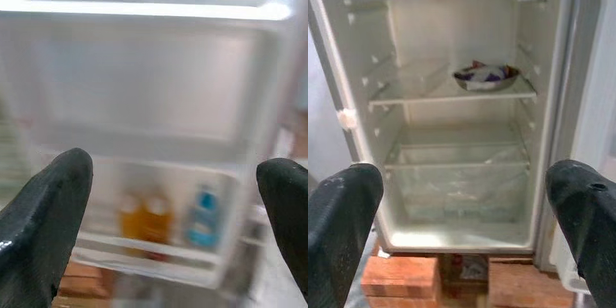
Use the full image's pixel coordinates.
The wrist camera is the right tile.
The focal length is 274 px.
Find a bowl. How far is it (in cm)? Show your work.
Pixel: (486, 75)
Edges: (453, 75), (518, 75)
Size in the image = 518 - 453 = 65 px
Real size ≈ 15.3 cm
Distance from the camera = focal length * real size / size in the image = 274 * 15.3 / 65 = 64.5 cm
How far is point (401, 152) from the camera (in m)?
0.866
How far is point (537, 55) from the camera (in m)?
0.571
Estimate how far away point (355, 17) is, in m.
0.580
